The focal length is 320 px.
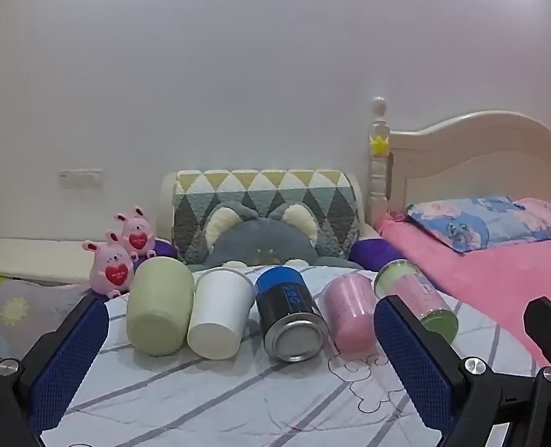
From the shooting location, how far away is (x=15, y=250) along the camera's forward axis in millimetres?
1125

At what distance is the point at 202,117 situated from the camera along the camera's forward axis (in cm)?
118.2

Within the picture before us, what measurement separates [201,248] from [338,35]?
98.3 centimetres

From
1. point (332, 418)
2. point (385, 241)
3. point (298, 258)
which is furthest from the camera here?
point (385, 241)

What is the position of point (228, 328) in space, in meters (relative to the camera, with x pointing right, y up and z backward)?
(-0.043, -0.099, -0.288)

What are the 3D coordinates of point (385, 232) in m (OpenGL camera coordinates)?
(0.430, -0.039, -1.205)

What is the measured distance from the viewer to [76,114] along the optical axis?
3.681 ft

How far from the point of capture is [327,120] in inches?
48.16

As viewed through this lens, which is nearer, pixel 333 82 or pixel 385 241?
pixel 385 241

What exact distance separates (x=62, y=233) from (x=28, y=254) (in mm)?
216

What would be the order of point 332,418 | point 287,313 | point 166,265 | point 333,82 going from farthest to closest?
point 333,82
point 166,265
point 287,313
point 332,418

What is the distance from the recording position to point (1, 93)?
1034 millimetres

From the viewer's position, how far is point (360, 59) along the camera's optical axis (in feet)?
3.793

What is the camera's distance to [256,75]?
1.149 m

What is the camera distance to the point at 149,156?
3.966 ft

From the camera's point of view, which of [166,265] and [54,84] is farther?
[54,84]

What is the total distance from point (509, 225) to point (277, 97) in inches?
42.25

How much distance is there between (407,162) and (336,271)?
0.927 meters

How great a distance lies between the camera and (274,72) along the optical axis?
3.775 feet

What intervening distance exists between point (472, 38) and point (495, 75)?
0.217 metres

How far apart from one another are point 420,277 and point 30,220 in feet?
5.349

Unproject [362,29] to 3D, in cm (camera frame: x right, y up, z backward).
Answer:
(38.2, 78.8, -111.7)

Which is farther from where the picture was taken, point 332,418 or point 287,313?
point 287,313
